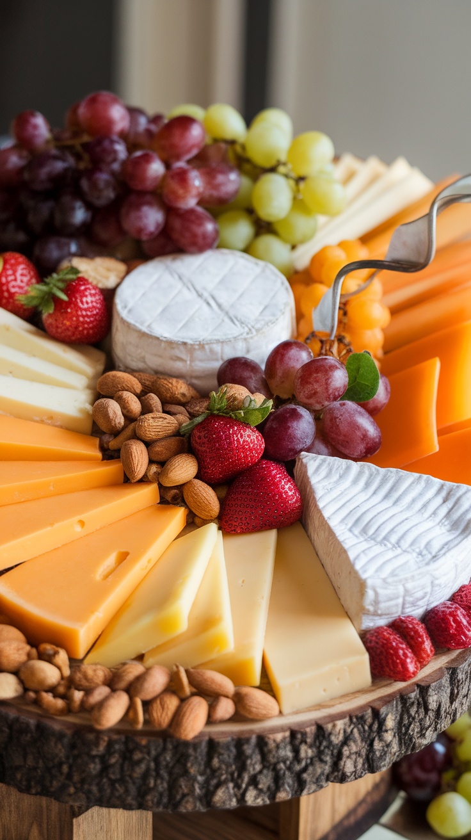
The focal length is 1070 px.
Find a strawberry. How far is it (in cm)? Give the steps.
Location: (70, 307)
Endpoints: (37, 284), (105, 334)
Apparent size = sqrt((105 - 37)^2 + (334 - 284)^2) = 84 px
Physical size ≈ 4.8 cm
Depth = focal length * physical size / apparent size = 1070 * 4.8 / 84 = 61.1 cm
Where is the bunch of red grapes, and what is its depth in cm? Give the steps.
Location: (310, 403)
Endpoints: (228, 360), (380, 444)
Apparent size = sqrt((380 - 228)^2 + (444 - 360)^2) = 174 px
Physical size ≈ 9.0 cm
Depth = focal length * physical size / apparent size = 1070 * 9.0 / 174 = 55.3 cm
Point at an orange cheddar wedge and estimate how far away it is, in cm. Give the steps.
Location: (409, 417)
Endpoints: (395, 466), (429, 358)
Apparent size = sqrt((429 - 395)^2 + (466 - 358)^2) = 113 px
Physical size ≈ 6.1 cm
Depth = focal length * physical size / apparent size = 1070 * 6.1 / 113 = 57.8 cm
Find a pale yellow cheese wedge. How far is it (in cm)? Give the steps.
Location: (309, 630)
Endpoints: (290, 525), (320, 702)
Apparent size = sqrt((320 - 290)^2 + (702 - 525)^2) = 180 px
Physical size ≈ 7.9 cm
Depth = focal length * physical size / apparent size = 1070 * 7.9 / 180 = 47.0 cm
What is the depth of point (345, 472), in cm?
53.3
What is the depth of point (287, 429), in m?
0.540
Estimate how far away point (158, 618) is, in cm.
46.3
